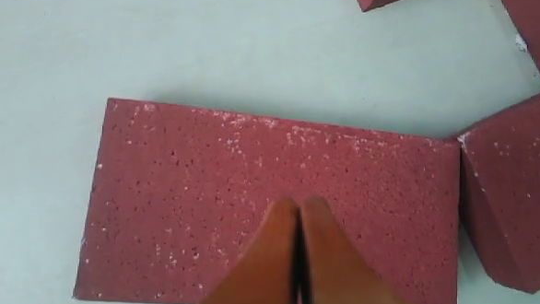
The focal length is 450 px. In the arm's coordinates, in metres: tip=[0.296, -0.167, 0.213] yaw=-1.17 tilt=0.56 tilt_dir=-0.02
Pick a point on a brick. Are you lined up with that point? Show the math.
Brick: at (525, 212)
Spot straight below the gripper: (227, 203)
Offset right in the image: about 0.205 m
Offset up in the image: about -0.008 m
Image right, in the arm's axes = (cos(yaw), sin(yaw)) = (cos(-1.17), sin(-1.17)) = (0.390, -0.921)
Image up, in the arm's axes = (-sin(yaw), cos(yaw)) = (0.921, 0.390)
Move = offset right * image right + offset up * image up = 0.205 * (0.390, -0.921) + (-0.008) * (0.921, 0.390) = (0.073, -0.192) m
Target = tip + move = (0.296, -0.167) + (0.073, -0.192) = (0.369, -0.359) m
Length of the move = sqrt(0.073^2 + (-0.192)^2) = 0.205 m
Lined up (within 0.02 m)? 0.205 >= 0.02, so no
